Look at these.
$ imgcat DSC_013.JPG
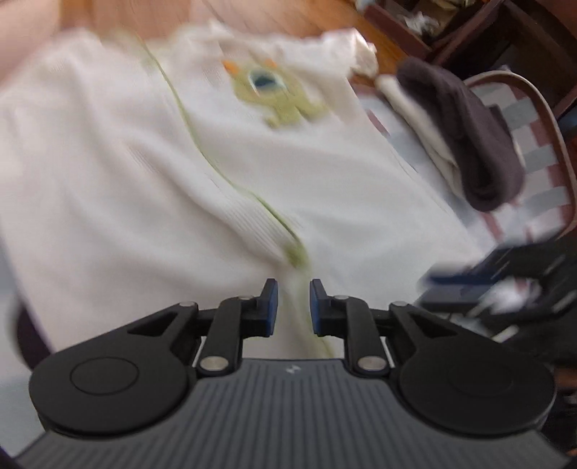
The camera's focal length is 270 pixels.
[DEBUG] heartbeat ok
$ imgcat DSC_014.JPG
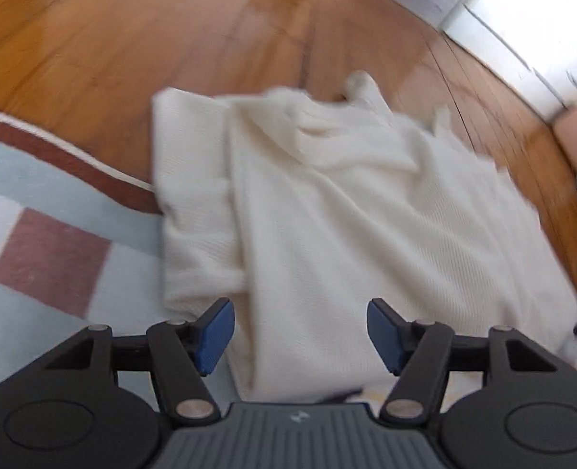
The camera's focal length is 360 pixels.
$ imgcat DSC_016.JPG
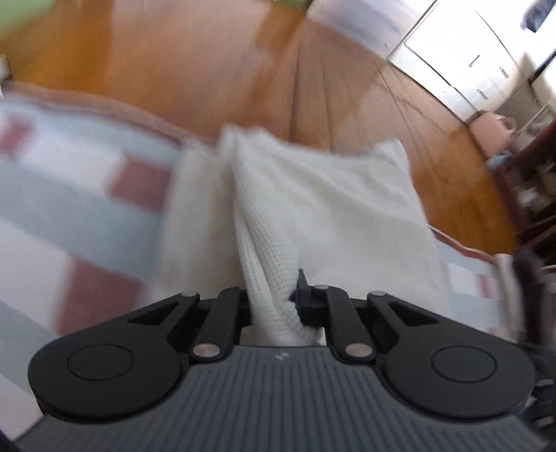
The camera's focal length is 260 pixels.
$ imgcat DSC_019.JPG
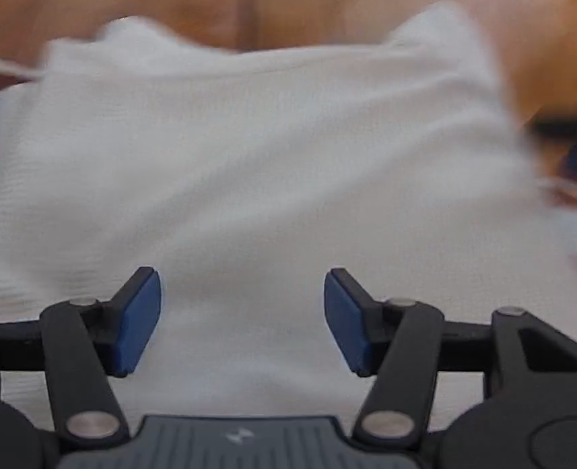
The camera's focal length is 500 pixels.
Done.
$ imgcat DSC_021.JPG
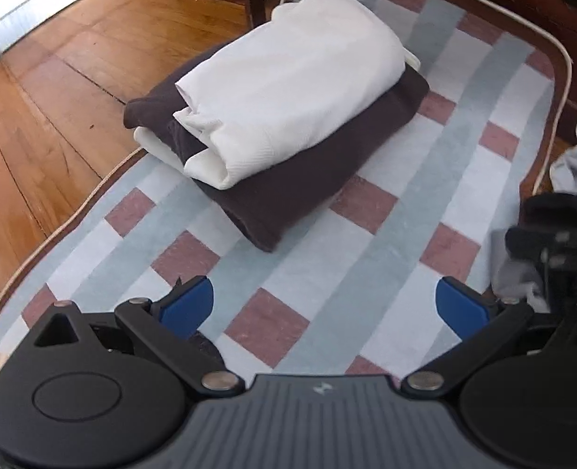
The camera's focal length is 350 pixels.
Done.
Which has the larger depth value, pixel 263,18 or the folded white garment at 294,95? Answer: pixel 263,18
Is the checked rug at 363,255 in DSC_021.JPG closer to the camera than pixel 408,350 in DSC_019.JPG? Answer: no
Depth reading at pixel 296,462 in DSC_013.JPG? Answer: 3.5 centimeters
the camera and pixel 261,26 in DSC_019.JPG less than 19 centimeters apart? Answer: no
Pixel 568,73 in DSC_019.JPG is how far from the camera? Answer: 54.0 centimeters
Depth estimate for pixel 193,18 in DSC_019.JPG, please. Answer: 30.5 centimeters
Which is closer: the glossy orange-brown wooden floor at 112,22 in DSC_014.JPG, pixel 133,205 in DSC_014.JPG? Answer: pixel 133,205 in DSC_014.JPG
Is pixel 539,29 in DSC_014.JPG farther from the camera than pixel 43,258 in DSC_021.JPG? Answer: yes
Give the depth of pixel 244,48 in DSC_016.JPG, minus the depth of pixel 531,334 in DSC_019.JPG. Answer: 36.5 centimeters
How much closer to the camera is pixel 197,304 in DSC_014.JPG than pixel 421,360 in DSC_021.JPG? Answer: 12.7 centimeters
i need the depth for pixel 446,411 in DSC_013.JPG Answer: 4.2 centimeters
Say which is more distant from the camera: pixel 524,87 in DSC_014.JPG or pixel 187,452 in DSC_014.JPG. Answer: pixel 524,87 in DSC_014.JPG
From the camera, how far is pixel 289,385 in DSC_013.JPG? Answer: 5.5 centimeters
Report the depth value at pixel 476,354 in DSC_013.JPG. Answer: 5.8 centimeters
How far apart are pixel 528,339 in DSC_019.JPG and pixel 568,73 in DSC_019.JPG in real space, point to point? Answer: 58.2 centimeters
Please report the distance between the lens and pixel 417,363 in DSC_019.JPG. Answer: 8.6 centimeters
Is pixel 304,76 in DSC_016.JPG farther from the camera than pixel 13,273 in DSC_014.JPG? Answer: yes
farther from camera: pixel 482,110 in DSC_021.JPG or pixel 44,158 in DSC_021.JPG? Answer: pixel 44,158 in DSC_021.JPG
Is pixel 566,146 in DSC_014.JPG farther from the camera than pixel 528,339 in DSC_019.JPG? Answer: yes
